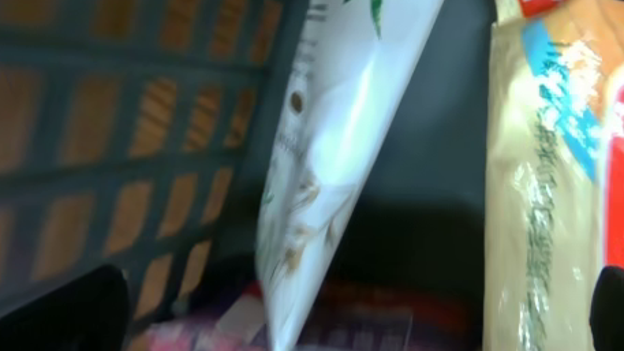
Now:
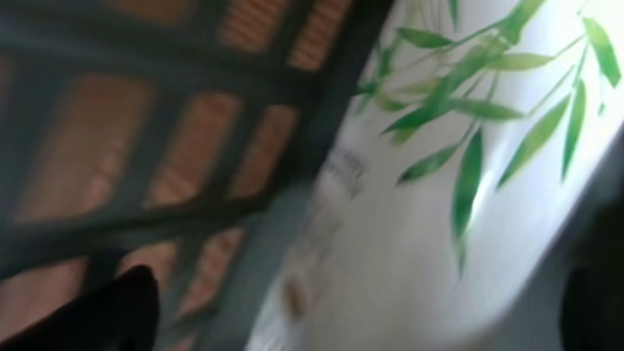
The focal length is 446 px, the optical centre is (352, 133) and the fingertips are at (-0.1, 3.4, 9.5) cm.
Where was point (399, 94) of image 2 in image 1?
out of view
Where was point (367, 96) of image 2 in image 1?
out of view
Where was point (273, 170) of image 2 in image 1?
[271, 45]
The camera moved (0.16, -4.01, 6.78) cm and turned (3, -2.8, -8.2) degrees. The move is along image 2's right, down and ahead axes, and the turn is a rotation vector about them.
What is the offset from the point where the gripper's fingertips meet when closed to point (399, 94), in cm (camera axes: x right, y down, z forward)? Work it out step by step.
Match in image 1: out of view, so can't triangulate
Estimated depth ≈ 7.7 cm
Right of the camera = (x - centre x) × depth / focal length = (399 - 352) × 7.7 / 446 = 0.8 cm
Down from the camera = (y - centre y) × depth / focal length = (94 - 133) × 7.7 / 446 = -0.7 cm
From the fingertips = (right, down, depth) - fingertips = (0.8, -0.7, 7.7) - (-0.1, 3.4, 9.5) = (0.9, -4.1, -1.8) cm
Between the fingers? no
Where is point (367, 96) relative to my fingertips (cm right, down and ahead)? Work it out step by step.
Match in image 1: out of view, so can't triangulate
Estimated depth ≈ 8.6 cm
Right of the camera = (x - centre x) × depth / focal length = (367 - 352) × 8.6 / 446 = 0.3 cm
Down from the camera = (y - centre y) × depth / focal length = (96 - 133) × 8.6 / 446 = -0.7 cm
From the fingertips = (right, down, depth) - fingertips = (0.3, -0.7, 8.6) - (-0.1, 3.4, 9.5) = (0.4, -4.1, -0.9) cm
Between the fingers? no
